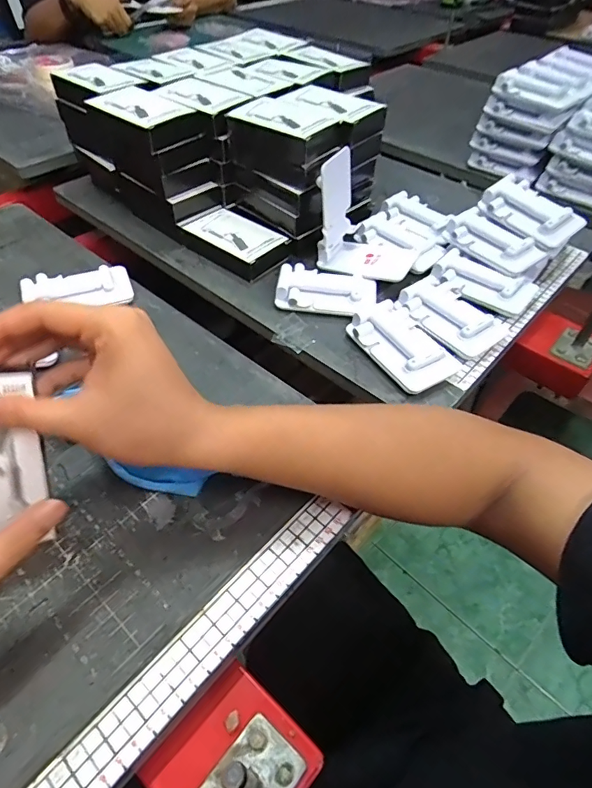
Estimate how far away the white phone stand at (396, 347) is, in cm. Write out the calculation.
Edge pixels: (363, 311), (439, 384)
True size ≈ 10.5 cm
Size in the image = √((439 - 363)² + (384 - 311)²) = 105 px
Focal length ≈ 460 px
Distance = focal length × true size / size in the image = 460 × 10.5 / 105 = 46.0 cm
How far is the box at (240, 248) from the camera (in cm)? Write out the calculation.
Edge pixels: (188, 219), (279, 264)
True size ≈ 12.6 cm
Size in the image = √((279 - 188)² + (264 - 219)²) = 102 px
Distance = focal length × true size / size in the image = 460 × 12.6 / 102 = 56.8 cm
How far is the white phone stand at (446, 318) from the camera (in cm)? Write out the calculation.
Edge pixels: (407, 286), (491, 348)
True size ≈ 11.0 cm
Size in the image = √((491 - 407)² + (348 - 286)²) = 104 px
Distance = focal length × true size / size in the image = 460 × 11.0 / 104 = 48.7 cm
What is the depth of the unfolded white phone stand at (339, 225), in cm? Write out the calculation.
Edge pixels: (324, 162), (401, 280)
True size ≈ 15.8 cm
Size in the image = √((401 - 324)² + (280 - 162)²) = 141 px
Distance = focal length × true size / size in the image = 460 × 15.8 / 141 = 51.5 cm
